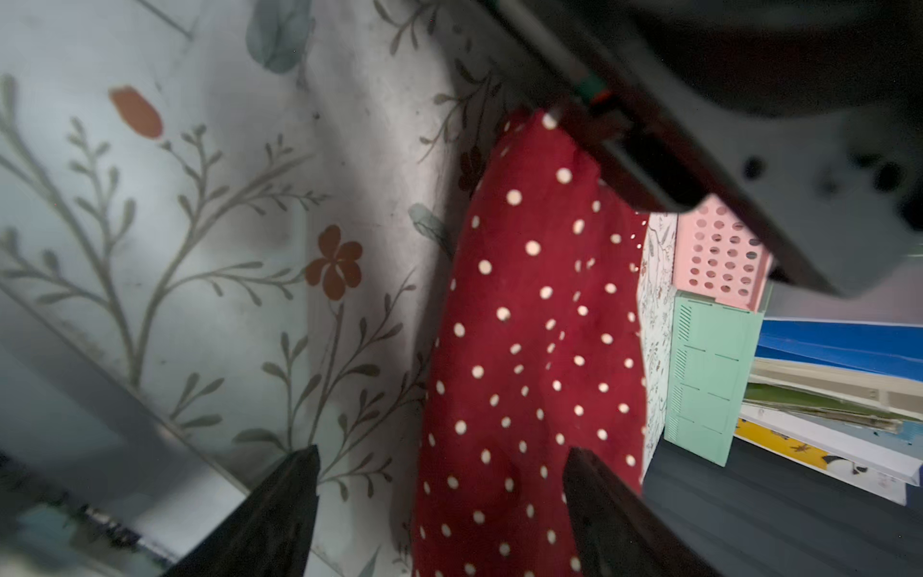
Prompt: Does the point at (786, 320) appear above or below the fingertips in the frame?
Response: above

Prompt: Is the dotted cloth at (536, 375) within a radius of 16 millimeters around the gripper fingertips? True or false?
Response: false

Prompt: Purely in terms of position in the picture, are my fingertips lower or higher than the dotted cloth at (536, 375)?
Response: lower

